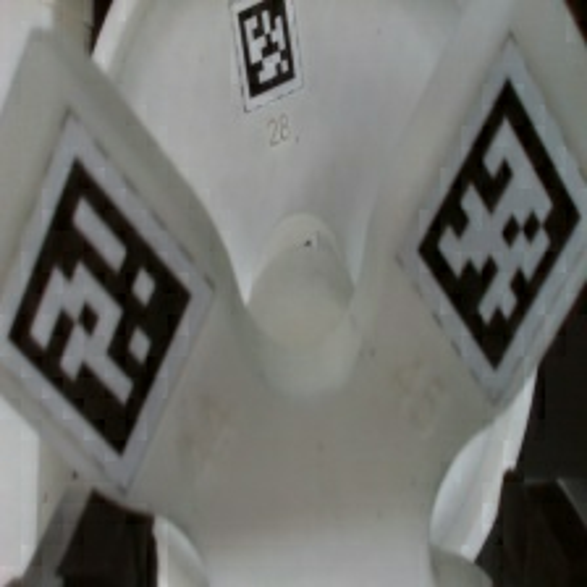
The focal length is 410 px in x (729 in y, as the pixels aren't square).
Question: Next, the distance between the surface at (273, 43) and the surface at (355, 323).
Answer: 4.9 inches

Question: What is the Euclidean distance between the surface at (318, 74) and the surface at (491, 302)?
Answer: 4.9 inches

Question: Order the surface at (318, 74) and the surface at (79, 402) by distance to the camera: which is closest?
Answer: the surface at (79, 402)

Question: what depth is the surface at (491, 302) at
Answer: 2.7 inches

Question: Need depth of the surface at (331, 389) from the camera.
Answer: 2.7 inches

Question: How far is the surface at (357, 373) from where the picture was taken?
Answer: 2.7 inches

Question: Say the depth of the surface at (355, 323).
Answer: 2.8 inches

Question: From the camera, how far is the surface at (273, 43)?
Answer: 7.0 inches

